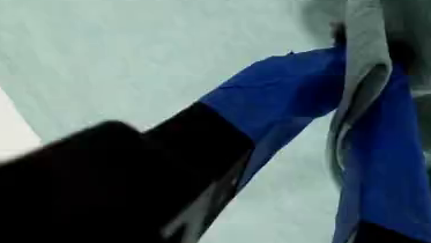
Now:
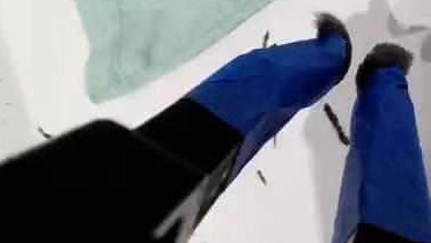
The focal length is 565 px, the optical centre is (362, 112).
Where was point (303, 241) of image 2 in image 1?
out of view
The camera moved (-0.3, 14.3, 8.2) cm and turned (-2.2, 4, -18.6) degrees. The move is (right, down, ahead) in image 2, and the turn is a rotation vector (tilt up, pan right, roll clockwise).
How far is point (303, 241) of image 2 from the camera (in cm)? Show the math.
Match in image 1: out of view, so can't triangulate
Depth by eye ≈ 23.4 cm
